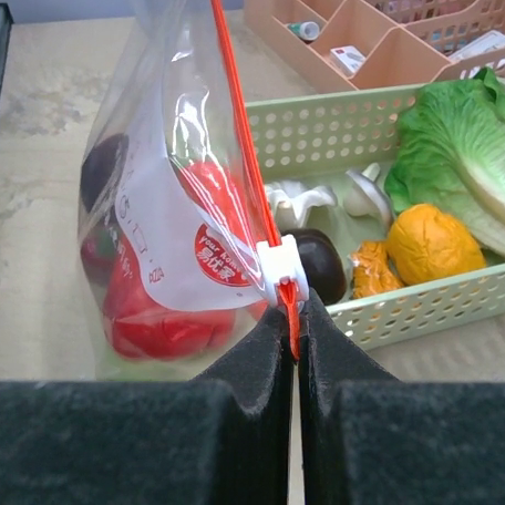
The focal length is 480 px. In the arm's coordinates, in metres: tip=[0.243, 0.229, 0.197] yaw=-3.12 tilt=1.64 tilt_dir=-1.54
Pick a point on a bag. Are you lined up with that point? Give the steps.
Bag: pixel (178, 234)
Where the gripper would land if it went straight down: (279, 479)
Error right in the picture ≈ -0.038 m
Error up in the picture ≈ 0.017 m
Picture right, in the arm's axes = (cos(yaw), sin(yaw)) = (cos(-3.12), sin(-3.12)) = (-1.000, -0.022)
Picture up, in the arm's axes = (-sin(yaw), cos(yaw)) = (0.022, -1.000)
Move = error right × picture right + error up × picture up = -0.038 × (-1.000, -0.022) + 0.017 × (0.022, -1.000) = (0.038, -0.016) m
Goal = tip + move = (0.243, 0.229) + (0.038, -0.016) = (0.281, 0.213) m
Distance to move = √(0.038² + (-0.016)²) = 0.041 m
Lined up (within 0.02 m)? 0.041 ≥ 0.02, so no
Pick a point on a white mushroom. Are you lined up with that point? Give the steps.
White mushroom: pixel (364, 199)
Where the gripper would land if it went straight down: (279, 479)
Error right in the picture ≈ 0.062 m
Error up in the picture ≈ 0.201 m
Picture right, in the arm's axes = (cos(yaw), sin(yaw)) = (cos(-3.12), sin(-3.12)) = (-1.000, -0.022)
Picture up, in the arm's axes = (-sin(yaw), cos(yaw)) = (0.022, -1.000)
Move = error right × picture right + error up × picture up = 0.062 × (-1.000, -0.022) + 0.201 × (0.022, -1.000) = (-0.058, -0.202) m
Goal = tip + move = (0.243, 0.229) + (-0.058, -0.202) = (0.185, 0.027) m
Distance to move = √((-0.058)² + (-0.202)²) = 0.210 m
Lined up (within 0.02 m)? 0.210 ≥ 0.02, so no
